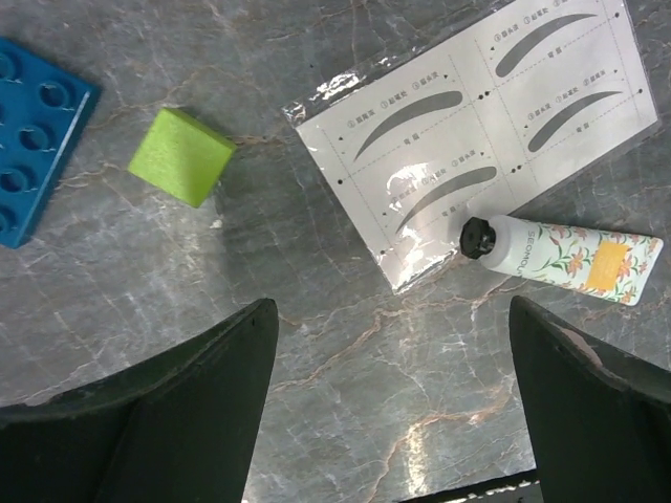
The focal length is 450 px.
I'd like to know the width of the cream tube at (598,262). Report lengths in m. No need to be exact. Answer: About 0.03 m
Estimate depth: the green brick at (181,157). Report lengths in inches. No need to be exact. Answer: About 6 in
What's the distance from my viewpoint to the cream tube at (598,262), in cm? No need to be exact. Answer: About 22 cm
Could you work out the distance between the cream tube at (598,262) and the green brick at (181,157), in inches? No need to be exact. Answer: About 7 in
